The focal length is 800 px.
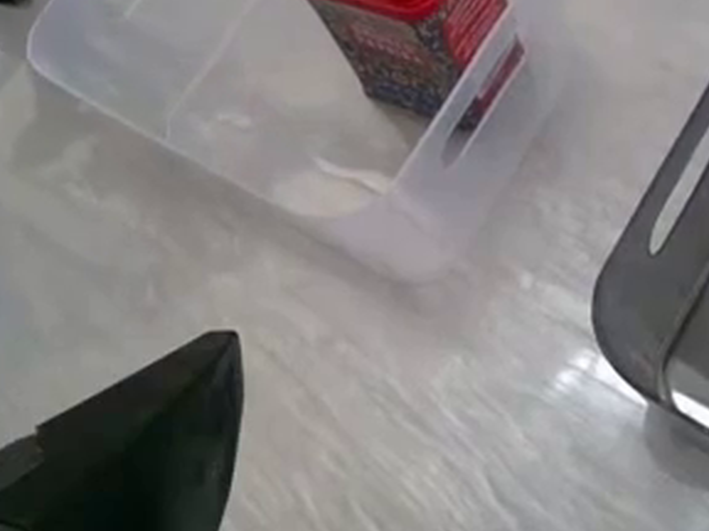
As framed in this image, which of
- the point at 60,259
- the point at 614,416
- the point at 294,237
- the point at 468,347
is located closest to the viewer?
the point at 614,416

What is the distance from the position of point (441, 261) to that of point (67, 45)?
281mm

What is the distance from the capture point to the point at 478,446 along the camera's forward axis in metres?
0.285

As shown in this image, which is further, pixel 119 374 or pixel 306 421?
pixel 119 374

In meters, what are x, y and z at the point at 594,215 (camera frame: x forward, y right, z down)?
(0.298, 0.092, -0.019)

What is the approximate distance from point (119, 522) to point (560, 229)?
25.2 centimetres

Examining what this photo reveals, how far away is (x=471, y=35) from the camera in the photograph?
282 millimetres

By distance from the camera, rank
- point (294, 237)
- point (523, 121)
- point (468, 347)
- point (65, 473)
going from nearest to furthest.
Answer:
point (65, 473), point (468, 347), point (523, 121), point (294, 237)

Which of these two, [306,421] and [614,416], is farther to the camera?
[306,421]

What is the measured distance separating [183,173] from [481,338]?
17.6 cm

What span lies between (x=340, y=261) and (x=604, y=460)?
13.3 centimetres

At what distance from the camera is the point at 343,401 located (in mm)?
312

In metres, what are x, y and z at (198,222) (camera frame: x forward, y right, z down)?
(0.376, -0.072, -0.020)

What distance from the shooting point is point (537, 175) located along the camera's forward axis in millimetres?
314

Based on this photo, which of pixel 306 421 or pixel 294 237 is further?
pixel 294 237

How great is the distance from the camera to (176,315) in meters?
0.361

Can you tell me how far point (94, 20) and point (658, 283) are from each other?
0.364 metres

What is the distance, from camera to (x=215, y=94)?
0.403 m

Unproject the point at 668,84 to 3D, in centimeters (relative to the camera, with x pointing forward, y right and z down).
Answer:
(30.5, 12.5, -7.2)

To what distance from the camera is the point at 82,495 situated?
0.067 metres

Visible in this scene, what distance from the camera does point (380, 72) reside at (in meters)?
0.324

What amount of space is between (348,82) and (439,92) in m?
0.075

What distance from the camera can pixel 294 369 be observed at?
32.6 centimetres
